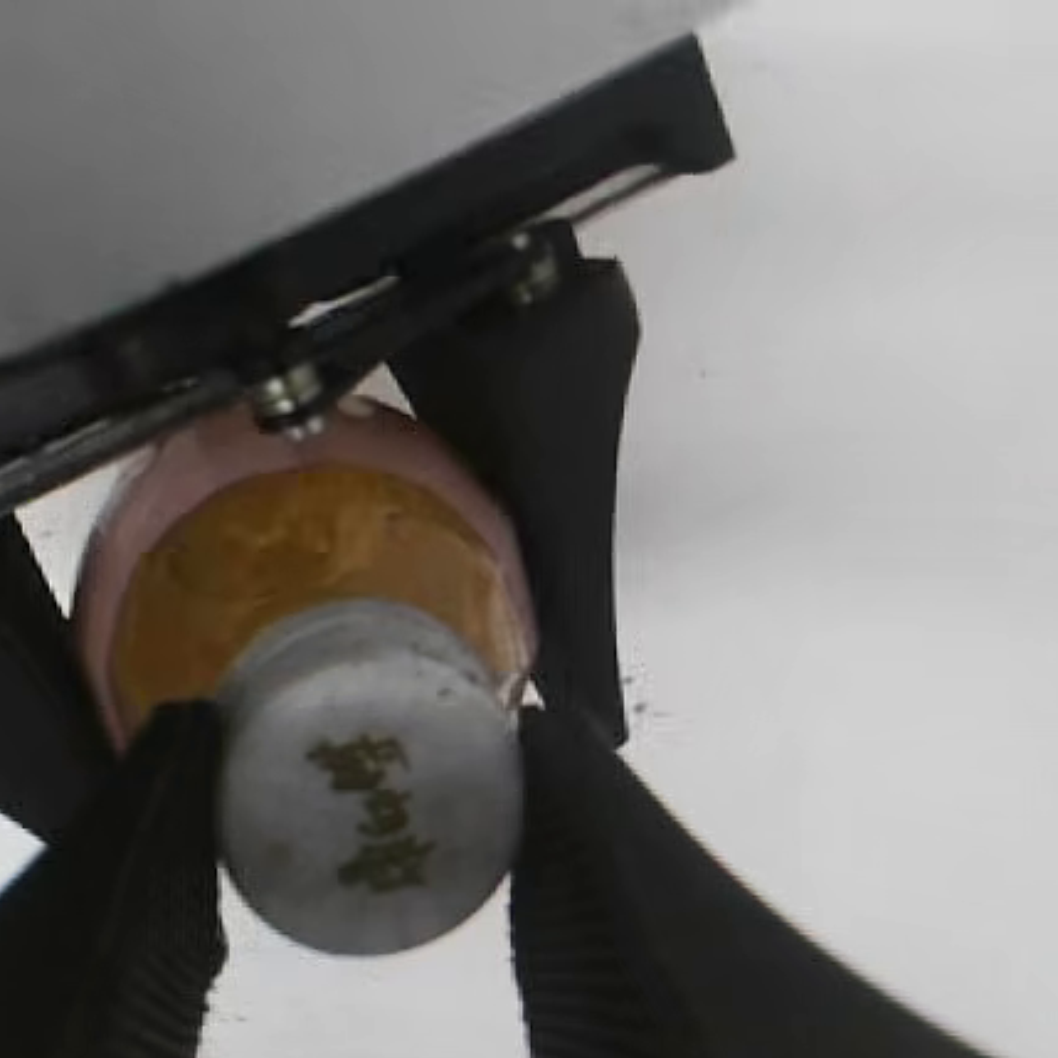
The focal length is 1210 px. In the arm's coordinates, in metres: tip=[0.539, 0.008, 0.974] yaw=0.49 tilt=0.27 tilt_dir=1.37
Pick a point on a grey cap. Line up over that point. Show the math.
Grey cap: at (368, 812)
Going straight down, the gripper lands at: (371, 800)
Gap right in the image ≈ -0.004 m
Gap up in the image ≈ 0.008 m
Image right, in the arm's axes = (cos(yaw), sin(yaw)) = (cos(0.49), sin(0.49)) = (0.882, 0.471)
Image up, in the arm's axes = (-sin(yaw), cos(yaw)) = (-0.471, 0.882)
Move = gap right * image right + gap up * image up = -0.004 * (0.882, 0.471) + 0.008 * (-0.471, 0.882) = (-0.007, 0.005) m
Target = tip + move = (0.539, 0.008) + (-0.007, 0.005) = (0.532, 0.013) m
Length of the move = sqrt((-0.007)^2 + 0.005^2) = 0.009 m
Lined up already (within 0.02 m)? 0.009 < 0.02, so yes
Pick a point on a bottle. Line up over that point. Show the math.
Bottle: at (324, 585)
Going straight down, the gripper lands at: (371, 800)
Gap right in the image ≈ -0.003 m
Gap up in the image ≈ 0.020 m
Image right, in the arm's axes = (cos(yaw), sin(yaw)) = (cos(0.49), sin(0.49)) = (0.882, 0.471)
Image up, in the arm's axes = (-sin(yaw), cos(yaw)) = (-0.471, 0.882)
Move = gap right * image right + gap up * image up = -0.003 * (0.882, 0.471) + 0.020 * (-0.471, 0.882) = (-0.012, 0.016) m
Target = tip + move = (0.539, 0.008) + (-0.012, 0.016) = (0.527, 0.024) m
Length of the move = sqrt((-0.012)^2 + 0.016^2) = 0.02000 m
Lined up already (within 0.02 m)? 0.02000 >= 0.02, so no
